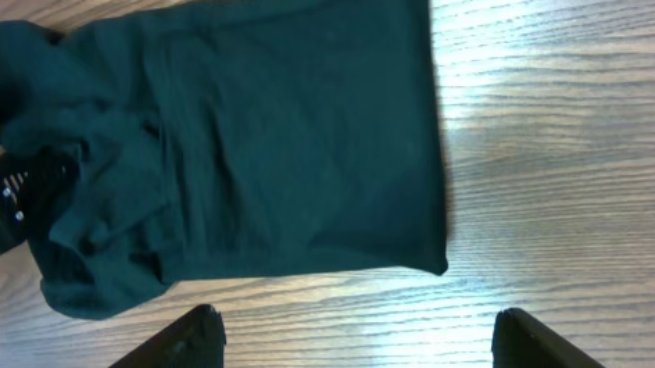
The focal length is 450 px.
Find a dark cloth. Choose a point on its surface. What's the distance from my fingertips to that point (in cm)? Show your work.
Where the fingertips would meet: pixel (355, 331), depth ≈ 9.5 cm
Dark cloth: pixel (239, 113), depth ≈ 34.8 cm
Forward = object depth − fingertip depth = 34.8 − 9.5 = 25.3 cm
Right of the fingertips ≈ -9.0 cm
Down from the fingertips ≈ -7.6 cm
Straight-line distance = √(forward² + right² + down²) = √(25.3² + (-9.0)² + (-7.6)²) = 27.9 cm
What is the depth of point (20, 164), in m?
0.321
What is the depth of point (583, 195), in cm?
30.3
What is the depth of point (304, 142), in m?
0.341
